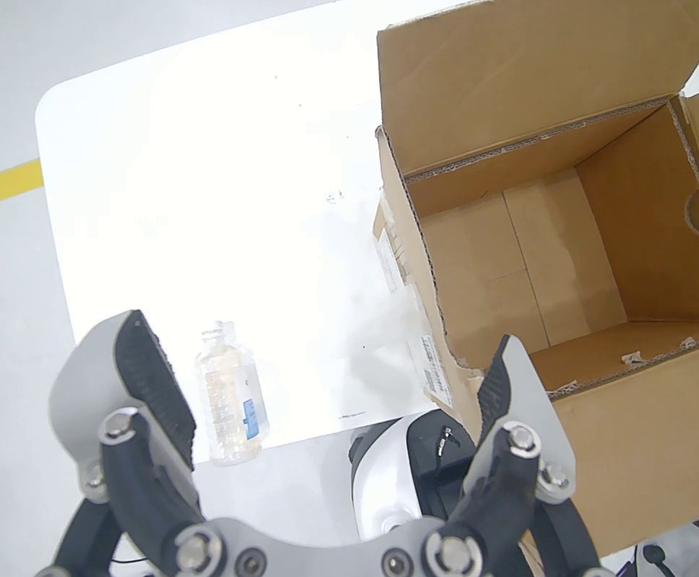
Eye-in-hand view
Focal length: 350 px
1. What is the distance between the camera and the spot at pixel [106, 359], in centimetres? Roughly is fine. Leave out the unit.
9
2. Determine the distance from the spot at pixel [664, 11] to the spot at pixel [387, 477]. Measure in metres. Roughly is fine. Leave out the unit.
0.79
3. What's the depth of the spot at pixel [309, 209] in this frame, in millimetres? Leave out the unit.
485
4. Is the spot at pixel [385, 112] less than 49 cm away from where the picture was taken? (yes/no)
Yes.
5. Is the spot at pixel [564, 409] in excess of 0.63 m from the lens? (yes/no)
No.
